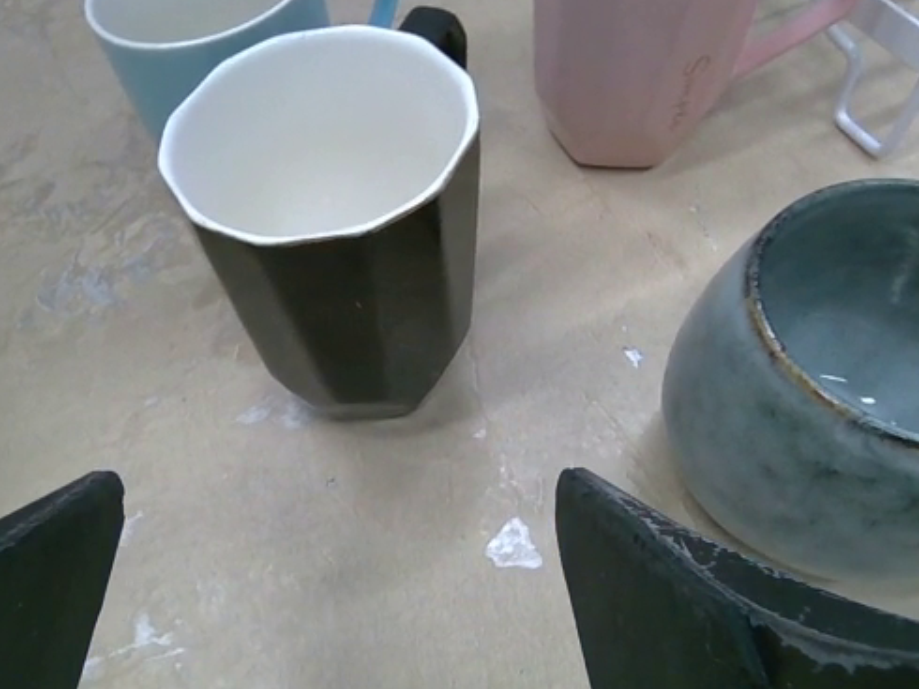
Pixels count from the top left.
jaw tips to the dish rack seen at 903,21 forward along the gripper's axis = 7.4in
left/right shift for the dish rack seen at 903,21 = right: 7.9in
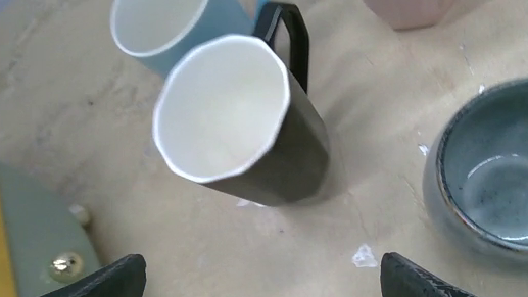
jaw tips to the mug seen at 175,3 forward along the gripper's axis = 8.8in
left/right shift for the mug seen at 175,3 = left: 2.8in
